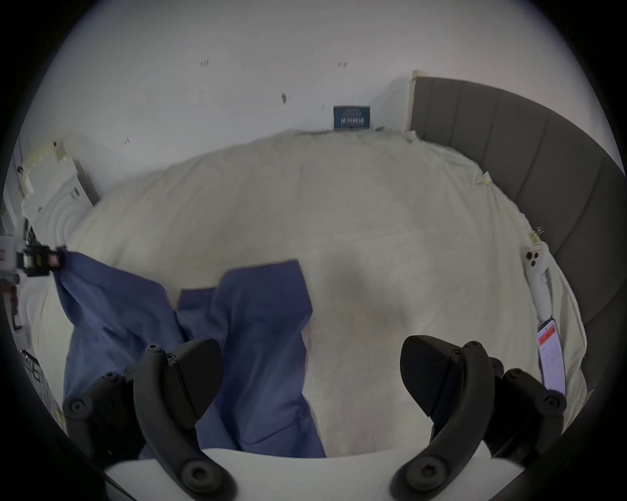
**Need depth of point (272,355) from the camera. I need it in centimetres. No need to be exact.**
15 cm

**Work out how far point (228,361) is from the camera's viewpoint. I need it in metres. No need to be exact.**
0.14 m

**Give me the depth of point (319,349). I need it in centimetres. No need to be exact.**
16 cm

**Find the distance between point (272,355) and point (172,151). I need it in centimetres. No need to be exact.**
112 cm

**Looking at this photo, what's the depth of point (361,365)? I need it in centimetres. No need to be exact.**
15 cm

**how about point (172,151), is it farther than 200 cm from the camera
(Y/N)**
N

